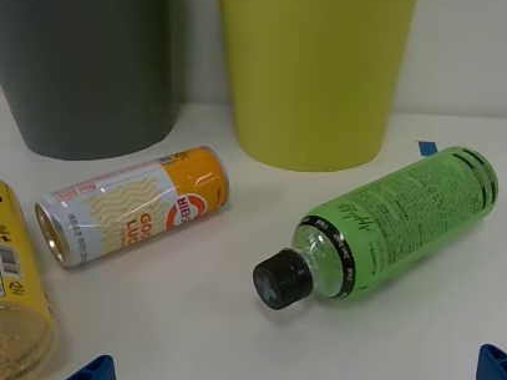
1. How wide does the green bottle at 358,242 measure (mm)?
roughly 61 mm
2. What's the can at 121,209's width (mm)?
roughly 52 mm
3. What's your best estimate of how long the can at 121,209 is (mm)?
roughly 138 mm
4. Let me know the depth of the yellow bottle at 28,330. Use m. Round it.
roughly 0.25 m
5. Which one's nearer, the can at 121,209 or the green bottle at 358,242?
the green bottle
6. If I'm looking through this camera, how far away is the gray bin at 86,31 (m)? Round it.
roughly 0.42 m
